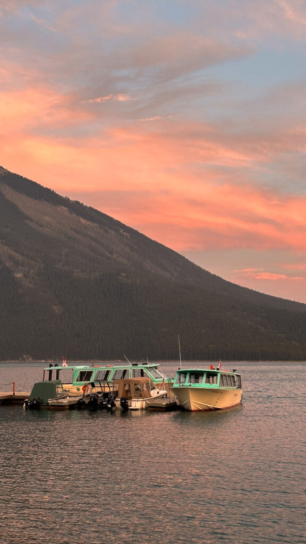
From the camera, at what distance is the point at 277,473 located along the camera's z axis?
146 feet

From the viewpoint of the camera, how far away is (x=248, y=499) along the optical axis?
36.9m

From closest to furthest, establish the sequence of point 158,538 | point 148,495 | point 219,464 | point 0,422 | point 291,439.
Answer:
point 158,538, point 148,495, point 219,464, point 291,439, point 0,422

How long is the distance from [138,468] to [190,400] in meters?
30.4

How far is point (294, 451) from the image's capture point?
177 ft

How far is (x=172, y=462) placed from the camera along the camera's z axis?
156ft

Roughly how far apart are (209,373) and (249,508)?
138 feet

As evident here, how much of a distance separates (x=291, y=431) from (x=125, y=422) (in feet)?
62.2

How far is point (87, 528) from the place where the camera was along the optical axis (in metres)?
31.1

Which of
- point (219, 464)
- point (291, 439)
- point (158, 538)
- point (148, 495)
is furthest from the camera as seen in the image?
point (291, 439)

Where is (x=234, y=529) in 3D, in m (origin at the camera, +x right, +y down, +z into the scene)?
(4.13, 13.05, 31.25)

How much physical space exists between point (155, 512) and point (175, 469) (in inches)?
443

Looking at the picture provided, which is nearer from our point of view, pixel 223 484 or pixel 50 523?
pixel 50 523

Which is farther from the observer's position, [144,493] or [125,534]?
[144,493]

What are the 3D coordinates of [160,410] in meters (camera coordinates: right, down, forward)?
(0.93, 17.91, 79.81)

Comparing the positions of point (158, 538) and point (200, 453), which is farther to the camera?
point (200, 453)

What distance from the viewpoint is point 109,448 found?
54188 millimetres

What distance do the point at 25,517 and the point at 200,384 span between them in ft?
149

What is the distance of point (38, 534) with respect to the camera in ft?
99.3

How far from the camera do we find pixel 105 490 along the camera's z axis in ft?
127

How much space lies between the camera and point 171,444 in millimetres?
56250

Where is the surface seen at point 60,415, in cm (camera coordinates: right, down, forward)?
(-1183, 1834, 7869)

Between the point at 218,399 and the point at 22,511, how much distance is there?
1891 inches
